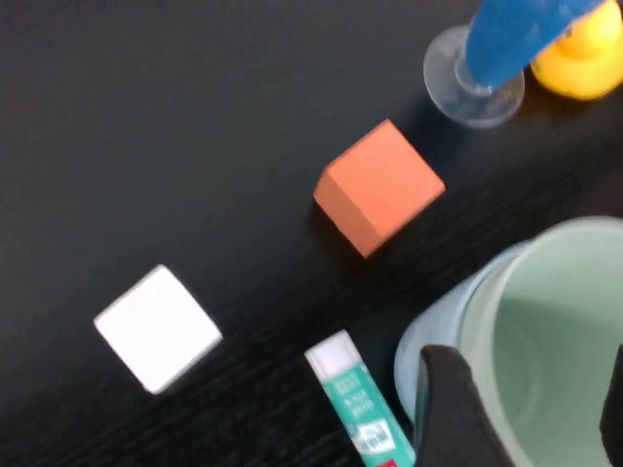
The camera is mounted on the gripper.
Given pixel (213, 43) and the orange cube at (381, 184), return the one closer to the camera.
orange cube at (381, 184)
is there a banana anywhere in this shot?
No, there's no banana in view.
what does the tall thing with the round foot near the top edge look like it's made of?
Its foot looks like clear plastic or glass.
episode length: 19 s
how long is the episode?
19 s
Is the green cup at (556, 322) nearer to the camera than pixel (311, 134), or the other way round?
green cup at (556, 322)
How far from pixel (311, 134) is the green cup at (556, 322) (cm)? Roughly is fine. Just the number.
15
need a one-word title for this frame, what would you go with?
Tabletop
